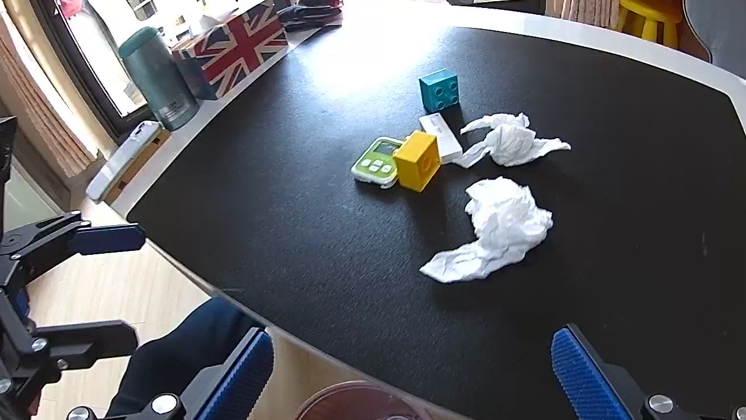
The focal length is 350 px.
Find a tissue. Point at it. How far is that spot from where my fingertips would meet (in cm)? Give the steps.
Where the fingertips would meet: pixel (412, 331), depth ~ 12.9 cm
Tissue: pixel (510, 223), depth ~ 20.2 cm
Forward = object depth - fingertip depth = 20.2 - 12.9 = 7.3 cm
Right of the fingertips ~ 5.8 cm
Down from the fingertips ~ -4.3 cm
Straight-line distance = sqrt(forward**2 + right**2 + down**2) = sqrt(7.3**2 + 5.8**2 + (-4.3)**2) = 10.3 cm
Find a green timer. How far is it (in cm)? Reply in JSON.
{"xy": [374, 167], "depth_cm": 27.5}
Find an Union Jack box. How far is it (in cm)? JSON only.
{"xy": [218, 58], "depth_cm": 40.0}
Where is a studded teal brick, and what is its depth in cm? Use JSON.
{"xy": [437, 87], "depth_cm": 29.6}
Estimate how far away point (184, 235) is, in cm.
27.9
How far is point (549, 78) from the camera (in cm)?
33.2
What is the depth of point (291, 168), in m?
0.304
